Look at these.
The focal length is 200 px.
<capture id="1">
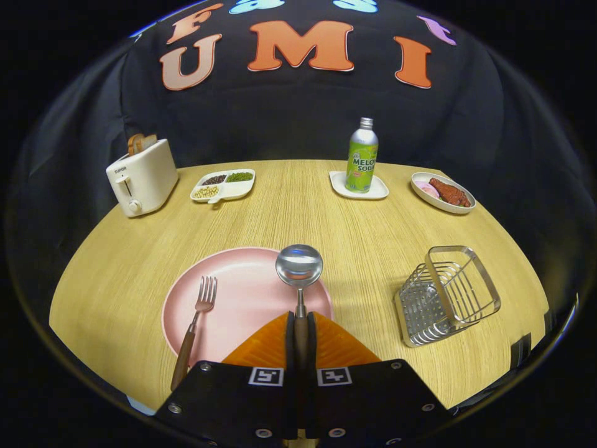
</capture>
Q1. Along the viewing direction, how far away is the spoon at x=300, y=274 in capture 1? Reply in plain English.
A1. Around 6.4 in.

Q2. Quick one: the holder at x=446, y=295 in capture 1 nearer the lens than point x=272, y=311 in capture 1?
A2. Yes.

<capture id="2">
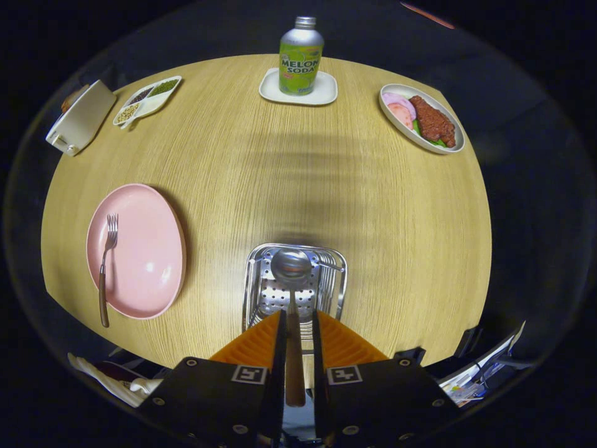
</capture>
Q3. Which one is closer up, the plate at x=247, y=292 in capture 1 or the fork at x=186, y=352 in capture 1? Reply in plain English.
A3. It's the fork.

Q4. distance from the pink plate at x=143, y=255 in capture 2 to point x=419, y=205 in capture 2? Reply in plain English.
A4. About 15.7 in.

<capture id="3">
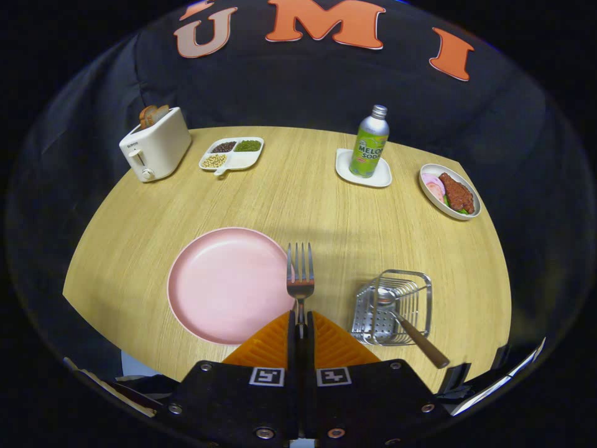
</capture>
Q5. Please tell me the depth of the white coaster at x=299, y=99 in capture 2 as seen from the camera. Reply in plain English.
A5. It's roughly 10.8 in from the lens.

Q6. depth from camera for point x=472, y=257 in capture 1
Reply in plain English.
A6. The depth is 6.0 in.

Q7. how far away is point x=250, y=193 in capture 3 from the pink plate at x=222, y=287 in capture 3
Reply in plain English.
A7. It's about 8.8 in.

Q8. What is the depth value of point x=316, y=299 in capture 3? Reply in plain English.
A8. Its depth is about 10.9 in.

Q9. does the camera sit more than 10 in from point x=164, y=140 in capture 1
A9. Yes.

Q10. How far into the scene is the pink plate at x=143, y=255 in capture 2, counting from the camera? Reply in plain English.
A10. The camera is 8.6 in from the pink plate at x=143, y=255 in capture 2.

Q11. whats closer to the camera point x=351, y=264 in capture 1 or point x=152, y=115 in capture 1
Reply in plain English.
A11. Point x=351, y=264 in capture 1 is nearer the lens.

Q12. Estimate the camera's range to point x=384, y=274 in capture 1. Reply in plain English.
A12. The camera is 10.3 in from point x=384, y=274 in capture 1.

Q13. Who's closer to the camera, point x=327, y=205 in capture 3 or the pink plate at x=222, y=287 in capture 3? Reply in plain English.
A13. The pink plate at x=222, y=287 in capture 3 is in front.

